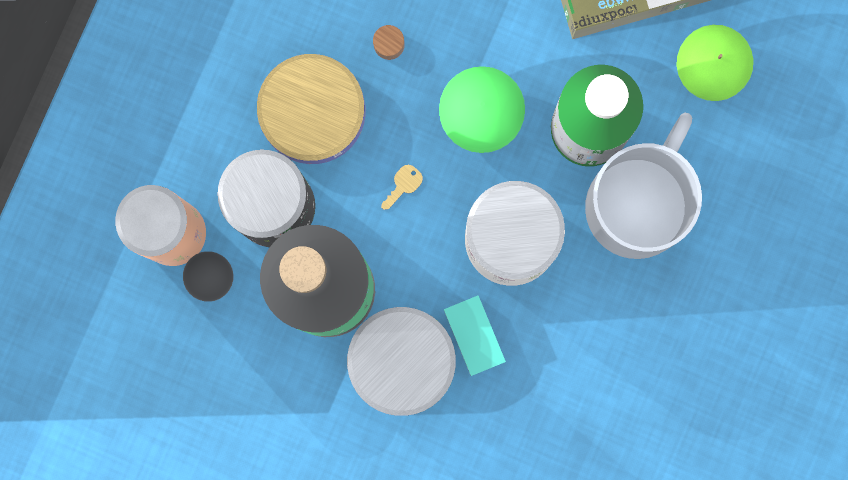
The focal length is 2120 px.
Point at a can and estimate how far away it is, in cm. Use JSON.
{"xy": [514, 232], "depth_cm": 158.7}
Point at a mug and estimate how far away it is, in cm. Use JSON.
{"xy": [645, 197], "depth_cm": 169.4}
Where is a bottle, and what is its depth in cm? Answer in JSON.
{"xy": [317, 281], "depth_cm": 139.5}
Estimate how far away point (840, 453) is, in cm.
168.3
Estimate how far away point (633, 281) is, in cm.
169.4
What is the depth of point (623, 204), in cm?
169.4
